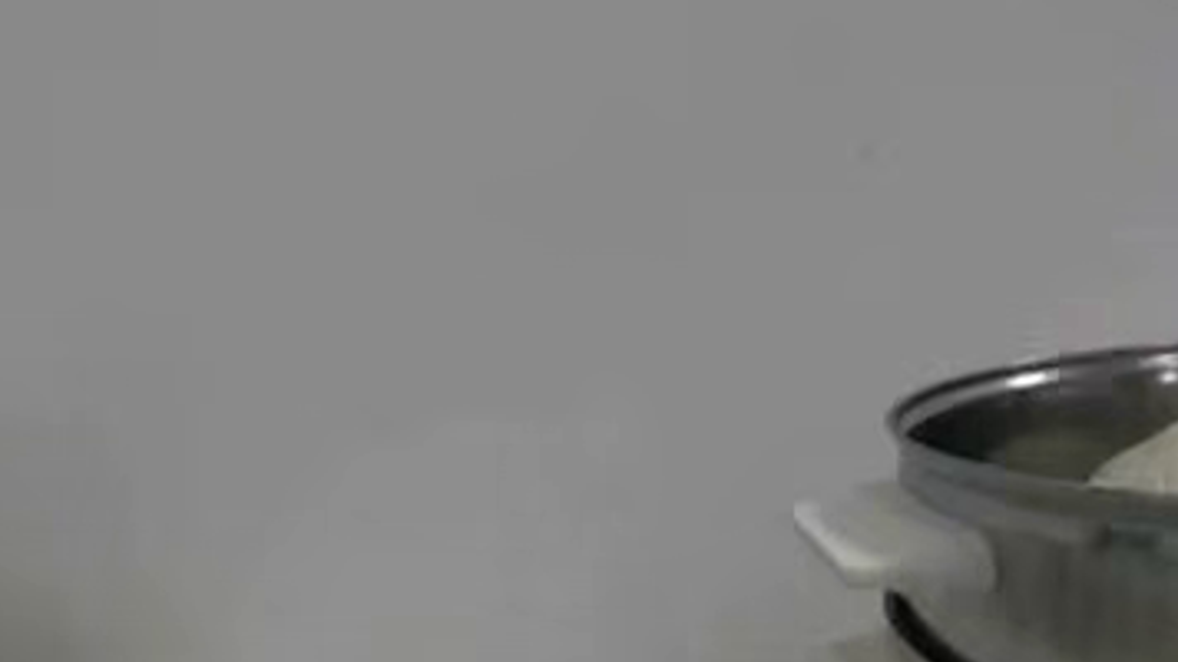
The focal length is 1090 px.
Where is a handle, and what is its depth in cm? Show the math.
Location: (891, 544)
Edge pixels: (809, 536), (981, 536)
Size in the image = 981 - 809 = 172 px
True size ≈ 5.5 cm
Distance = focal length * true size / size in the image = 1090 * 5.5 / 172 = 34.9 cm
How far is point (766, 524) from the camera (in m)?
0.697
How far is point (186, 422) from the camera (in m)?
0.686
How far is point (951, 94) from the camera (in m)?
0.626
